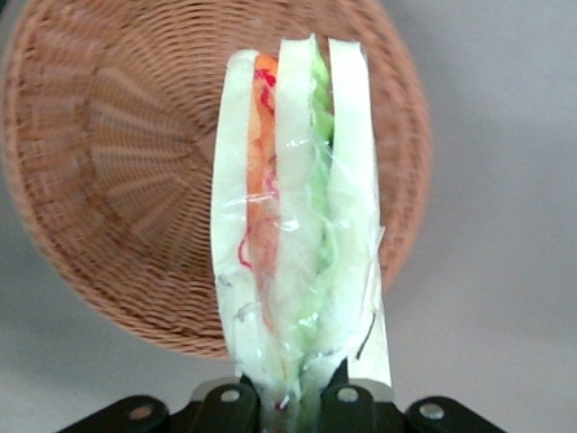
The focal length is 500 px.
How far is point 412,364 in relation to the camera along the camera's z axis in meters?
0.402

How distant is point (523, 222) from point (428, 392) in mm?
161

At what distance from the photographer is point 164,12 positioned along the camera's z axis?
0.350 meters

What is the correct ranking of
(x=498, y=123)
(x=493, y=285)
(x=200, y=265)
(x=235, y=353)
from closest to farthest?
1. (x=235, y=353)
2. (x=498, y=123)
3. (x=493, y=285)
4. (x=200, y=265)

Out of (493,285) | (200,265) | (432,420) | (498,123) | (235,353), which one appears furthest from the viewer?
(200,265)

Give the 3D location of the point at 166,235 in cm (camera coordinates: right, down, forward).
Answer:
(-9.3, 1.4, 40.2)

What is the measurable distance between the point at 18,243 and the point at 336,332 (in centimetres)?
40.8

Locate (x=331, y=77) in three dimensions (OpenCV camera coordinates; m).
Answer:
(0.014, -0.045, 0.160)

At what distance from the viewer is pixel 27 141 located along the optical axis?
14.55 inches

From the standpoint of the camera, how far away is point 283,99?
0.150 metres

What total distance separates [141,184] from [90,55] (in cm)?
9.9

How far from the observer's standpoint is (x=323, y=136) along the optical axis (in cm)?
14.7

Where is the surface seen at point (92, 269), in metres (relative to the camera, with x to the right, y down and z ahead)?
(-0.144, 0.038, 0.392)

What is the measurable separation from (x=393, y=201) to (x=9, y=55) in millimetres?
267

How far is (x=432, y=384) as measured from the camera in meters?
0.403

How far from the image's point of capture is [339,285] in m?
0.133

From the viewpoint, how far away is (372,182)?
0.144m

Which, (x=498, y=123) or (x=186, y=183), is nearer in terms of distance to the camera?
(x=498, y=123)

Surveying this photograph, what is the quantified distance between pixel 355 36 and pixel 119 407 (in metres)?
0.242

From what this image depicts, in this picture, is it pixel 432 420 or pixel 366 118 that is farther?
pixel 366 118

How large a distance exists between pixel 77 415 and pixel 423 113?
1.412 ft

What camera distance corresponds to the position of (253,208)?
0.457 feet
